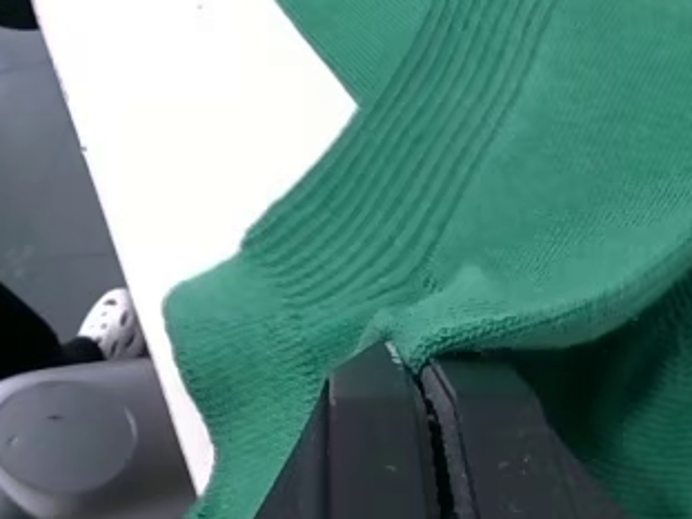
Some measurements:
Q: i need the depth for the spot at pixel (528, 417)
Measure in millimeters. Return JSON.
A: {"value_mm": 75}
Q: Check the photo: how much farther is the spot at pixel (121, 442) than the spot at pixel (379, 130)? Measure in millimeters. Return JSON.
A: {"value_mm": 200}
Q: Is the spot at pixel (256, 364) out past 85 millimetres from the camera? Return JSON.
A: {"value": true}
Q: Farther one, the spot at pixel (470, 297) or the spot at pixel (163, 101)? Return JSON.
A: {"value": "spot at pixel (163, 101)"}
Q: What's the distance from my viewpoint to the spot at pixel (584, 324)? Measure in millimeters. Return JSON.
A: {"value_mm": 93}
